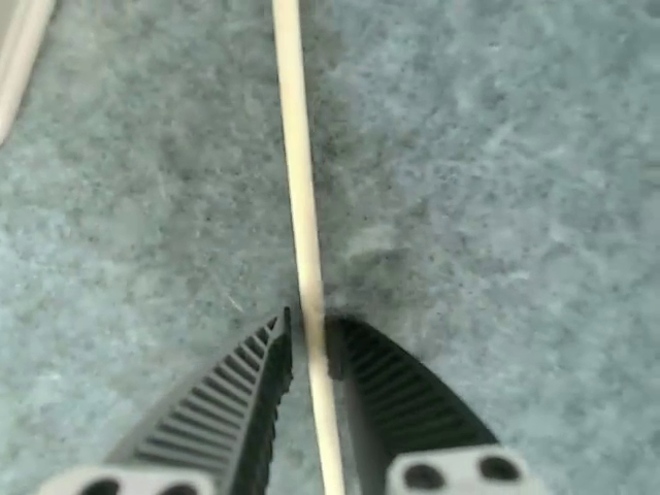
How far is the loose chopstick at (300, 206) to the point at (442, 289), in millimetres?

~43 millimetres

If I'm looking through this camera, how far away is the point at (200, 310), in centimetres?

~12.5 centimetres

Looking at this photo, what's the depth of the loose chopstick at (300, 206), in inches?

~4.6 inches

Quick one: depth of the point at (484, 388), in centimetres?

~12.7 centimetres

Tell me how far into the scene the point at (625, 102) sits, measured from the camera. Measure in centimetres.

~11.3 centimetres

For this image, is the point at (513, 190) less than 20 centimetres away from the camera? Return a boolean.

true

